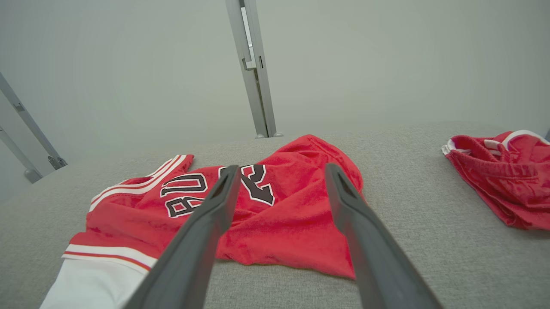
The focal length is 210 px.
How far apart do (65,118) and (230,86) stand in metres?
0.740

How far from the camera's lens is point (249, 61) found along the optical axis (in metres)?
0.655

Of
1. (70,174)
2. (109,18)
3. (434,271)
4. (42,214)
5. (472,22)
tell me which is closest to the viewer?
(434,271)

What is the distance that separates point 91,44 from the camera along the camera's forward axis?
67.3cm

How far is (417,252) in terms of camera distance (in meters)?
0.196

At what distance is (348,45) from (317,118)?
0.236m

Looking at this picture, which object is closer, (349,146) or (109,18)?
(349,146)

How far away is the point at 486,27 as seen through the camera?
1.742 ft

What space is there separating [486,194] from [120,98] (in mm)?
1005

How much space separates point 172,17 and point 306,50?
0.405 meters

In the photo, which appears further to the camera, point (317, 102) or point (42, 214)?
point (317, 102)

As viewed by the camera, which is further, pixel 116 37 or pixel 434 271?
pixel 116 37

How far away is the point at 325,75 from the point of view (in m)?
0.649

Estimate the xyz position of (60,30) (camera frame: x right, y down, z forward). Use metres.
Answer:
(-0.713, -0.414, 0.657)

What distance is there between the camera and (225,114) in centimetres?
75.5

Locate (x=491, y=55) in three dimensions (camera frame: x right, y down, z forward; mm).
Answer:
(611, -280, 563)

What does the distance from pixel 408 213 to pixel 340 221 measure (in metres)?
0.196

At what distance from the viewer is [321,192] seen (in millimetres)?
258

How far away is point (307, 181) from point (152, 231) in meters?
0.191

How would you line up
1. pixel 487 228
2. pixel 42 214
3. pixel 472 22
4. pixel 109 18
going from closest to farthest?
pixel 487 228 → pixel 42 214 → pixel 472 22 → pixel 109 18

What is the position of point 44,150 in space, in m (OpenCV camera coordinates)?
(-1.071, -0.018, 0.936)

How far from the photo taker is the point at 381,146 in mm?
359

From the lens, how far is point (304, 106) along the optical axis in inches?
27.89
